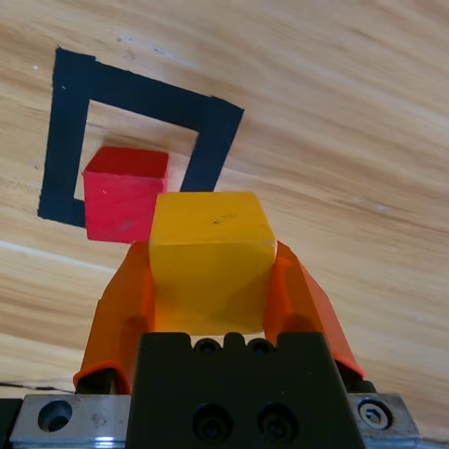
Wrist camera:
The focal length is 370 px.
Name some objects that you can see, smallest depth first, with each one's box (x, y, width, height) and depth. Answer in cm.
red cube: [83, 147, 85, 96], 18.2 cm
black tape square: [38, 49, 205, 178], 19.4 cm

